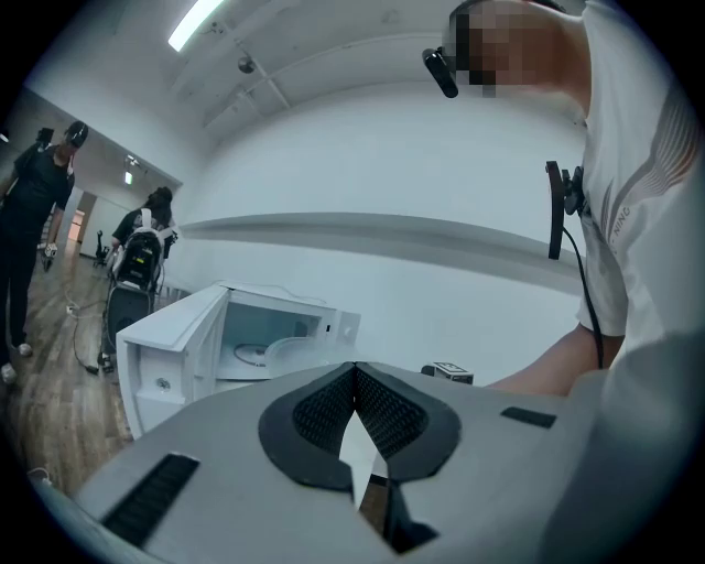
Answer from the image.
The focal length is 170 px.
<question>Would the spot at (235,240) be more than 55 cm from the camera in this shot? Reply YES or NO.</question>
<answer>YES.</answer>
<question>Distance of the microwave @ (255,336) from camera < 100 cm? Reply YES or NO.</question>
<answer>YES.</answer>
<question>between the spot at (255,190) and the spot at (459,190) which is further from camera</question>
<answer>The spot at (255,190) is the farther one.</answer>
<question>what depth is the spot at (452,166) at
Round it.</question>
<answer>The camera is 68 cm from the spot at (452,166).</answer>
<question>Find the distance between the spot at (271,299) and the camera. Round it.</question>
<answer>About 42 cm.</answer>
<question>farther from camera: the spot at (485,292) or the spot at (232,355)?</question>
<answer>The spot at (485,292), I'd say.</answer>
<question>Kindly provide the distance between the spot at (255,190) and the spot at (235,240). Round it.</question>
<answer>Just about 51 cm.</answer>
